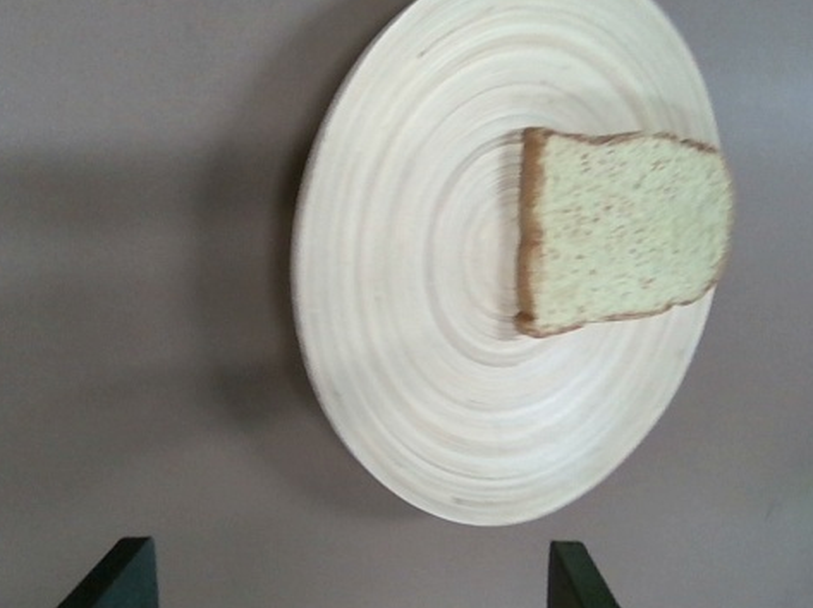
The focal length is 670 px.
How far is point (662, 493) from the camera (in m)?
0.539
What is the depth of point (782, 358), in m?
0.601
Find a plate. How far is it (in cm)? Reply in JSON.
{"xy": [489, 425], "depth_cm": 39.0}
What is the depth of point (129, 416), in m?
0.294
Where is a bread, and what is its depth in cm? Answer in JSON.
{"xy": [623, 213], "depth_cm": 39.1}
